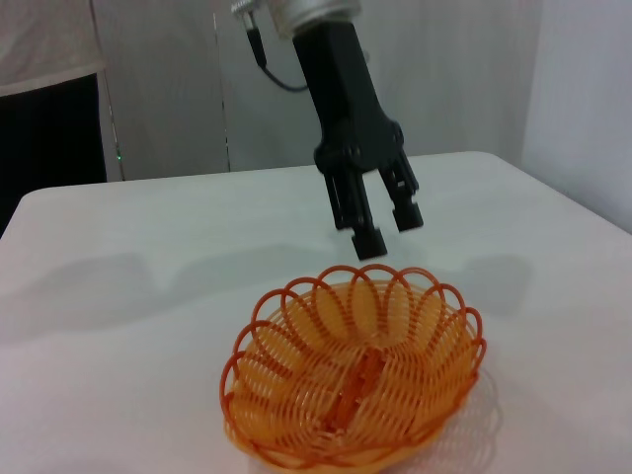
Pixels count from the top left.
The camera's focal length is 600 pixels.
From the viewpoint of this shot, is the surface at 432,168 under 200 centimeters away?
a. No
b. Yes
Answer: b
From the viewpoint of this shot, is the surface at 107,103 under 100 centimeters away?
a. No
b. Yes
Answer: a
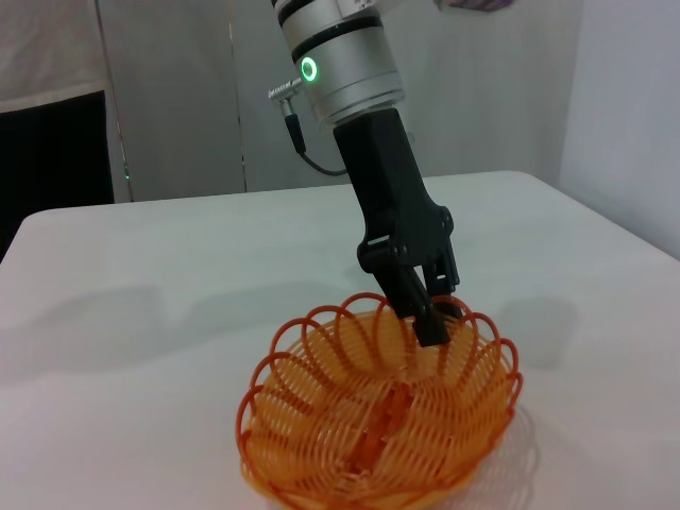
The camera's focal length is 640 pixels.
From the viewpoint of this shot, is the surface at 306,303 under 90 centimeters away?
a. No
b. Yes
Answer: b
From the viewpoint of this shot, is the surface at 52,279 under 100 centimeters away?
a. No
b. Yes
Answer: b
